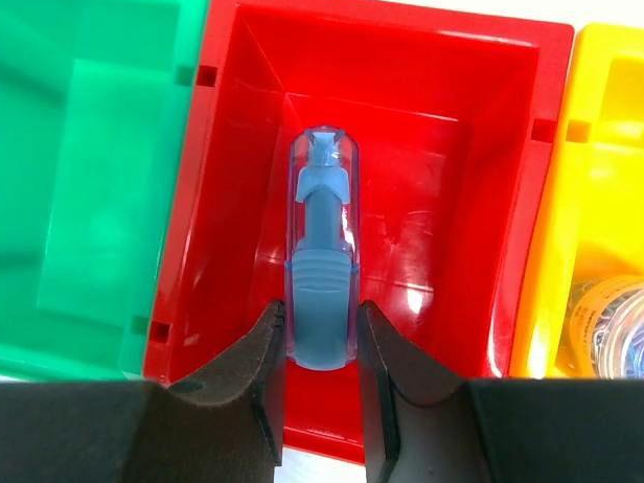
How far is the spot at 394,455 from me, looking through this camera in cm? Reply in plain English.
Relative to the camera, the spot at 394,455 sits at a depth of 6.0 centimetres.
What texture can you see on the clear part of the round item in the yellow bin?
Ridges
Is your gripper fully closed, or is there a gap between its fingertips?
Partly open, with a gap
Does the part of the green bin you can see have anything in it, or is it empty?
It looks empty
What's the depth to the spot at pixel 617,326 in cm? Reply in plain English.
From the viewpoint of this photo, the spot at pixel 617,326 is 15.3 centimetres away.
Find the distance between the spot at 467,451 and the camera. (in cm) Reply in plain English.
By my estimate, the spot at 467,451 is 3.9 centimetres from the camera.
